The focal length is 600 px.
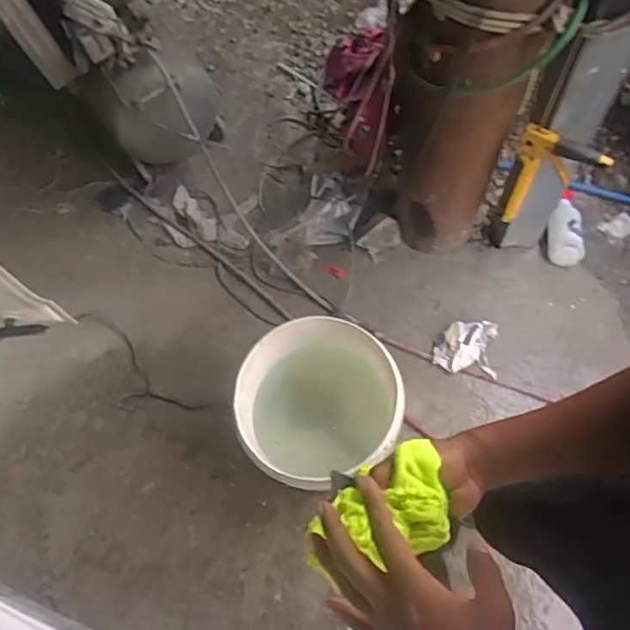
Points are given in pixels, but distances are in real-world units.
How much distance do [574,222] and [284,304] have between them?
0.81m

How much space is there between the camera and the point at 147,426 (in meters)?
1.47

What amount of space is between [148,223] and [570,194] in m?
1.23

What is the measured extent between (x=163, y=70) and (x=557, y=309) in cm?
115.8

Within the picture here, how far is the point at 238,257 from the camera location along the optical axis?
1649mm

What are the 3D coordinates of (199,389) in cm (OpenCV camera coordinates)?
(-28.6, 18.5, 149.6)

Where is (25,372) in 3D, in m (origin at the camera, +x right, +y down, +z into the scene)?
(-0.734, 0.145, 1.541)

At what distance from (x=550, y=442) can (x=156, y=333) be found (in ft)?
4.00

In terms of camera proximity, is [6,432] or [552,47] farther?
[6,432]

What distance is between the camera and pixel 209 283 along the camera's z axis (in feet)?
5.35

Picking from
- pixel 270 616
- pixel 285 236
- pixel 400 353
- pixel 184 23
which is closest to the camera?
pixel 270 616

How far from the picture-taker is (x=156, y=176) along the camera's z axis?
1832mm

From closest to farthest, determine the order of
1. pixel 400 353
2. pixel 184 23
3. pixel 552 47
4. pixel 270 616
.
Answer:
pixel 552 47 < pixel 270 616 < pixel 400 353 < pixel 184 23

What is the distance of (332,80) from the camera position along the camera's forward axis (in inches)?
52.60

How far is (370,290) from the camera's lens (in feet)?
5.13

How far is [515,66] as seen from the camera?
0.95 meters

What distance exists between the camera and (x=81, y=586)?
133.3cm

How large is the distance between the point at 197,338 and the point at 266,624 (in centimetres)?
69.2

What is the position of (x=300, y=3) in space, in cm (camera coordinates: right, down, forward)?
(-5.1, -111.1, 212.2)

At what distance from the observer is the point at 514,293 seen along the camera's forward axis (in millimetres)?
1549

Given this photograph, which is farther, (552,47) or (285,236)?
(285,236)

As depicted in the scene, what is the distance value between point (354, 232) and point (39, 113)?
4.015ft

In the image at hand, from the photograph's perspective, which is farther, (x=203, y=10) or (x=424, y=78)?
(x=203, y=10)
